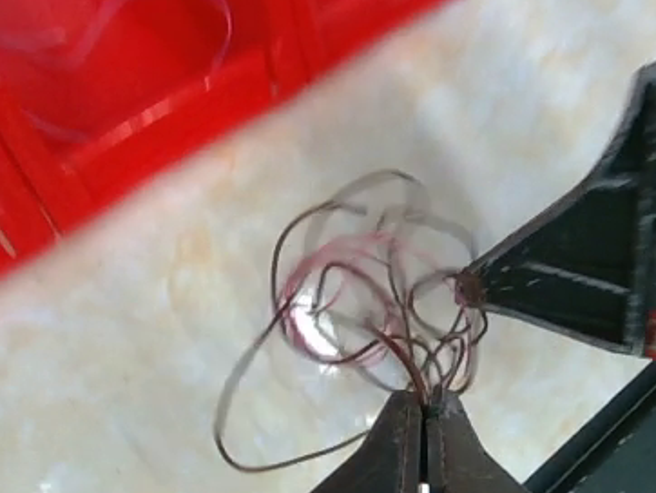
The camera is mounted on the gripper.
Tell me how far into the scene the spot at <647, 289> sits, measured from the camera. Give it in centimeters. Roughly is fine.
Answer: Approx. 23 cm
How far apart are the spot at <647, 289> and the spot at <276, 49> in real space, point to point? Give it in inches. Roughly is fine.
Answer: Approx. 7 in
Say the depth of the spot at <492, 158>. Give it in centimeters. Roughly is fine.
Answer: Approx. 38 cm
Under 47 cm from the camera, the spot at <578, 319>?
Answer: Yes
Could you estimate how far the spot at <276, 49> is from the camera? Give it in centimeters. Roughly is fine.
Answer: Approx. 30 cm
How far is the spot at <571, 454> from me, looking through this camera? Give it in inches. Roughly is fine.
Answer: Approx. 14 in
